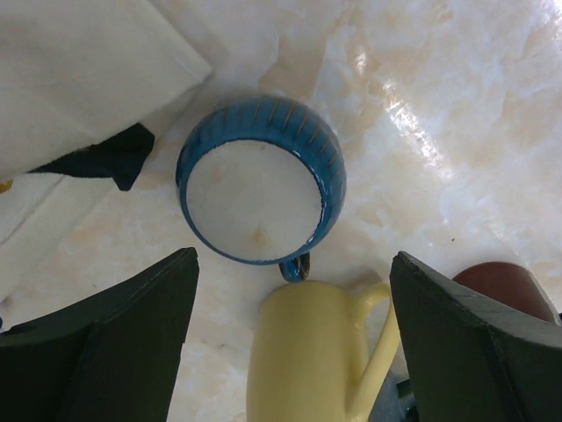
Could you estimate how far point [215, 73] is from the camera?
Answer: 210 mm
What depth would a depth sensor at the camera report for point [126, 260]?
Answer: 278 mm
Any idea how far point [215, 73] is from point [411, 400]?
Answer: 285 mm
